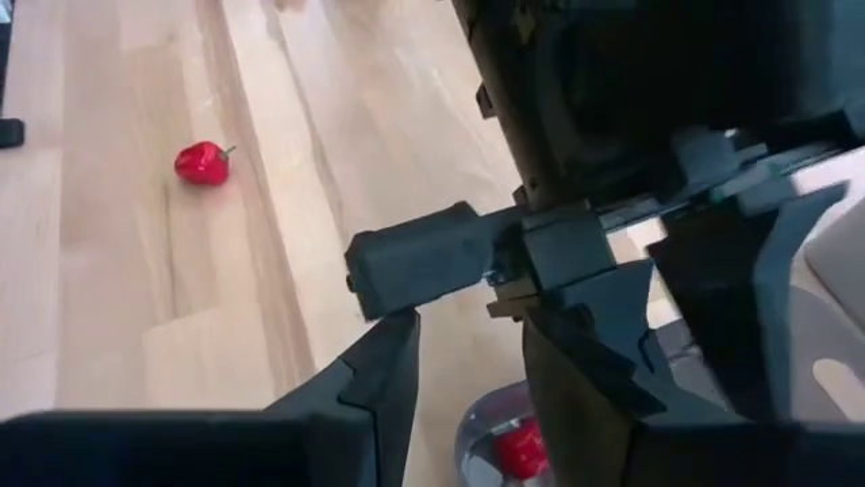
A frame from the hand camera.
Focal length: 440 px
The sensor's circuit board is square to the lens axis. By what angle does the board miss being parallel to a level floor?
31 deg

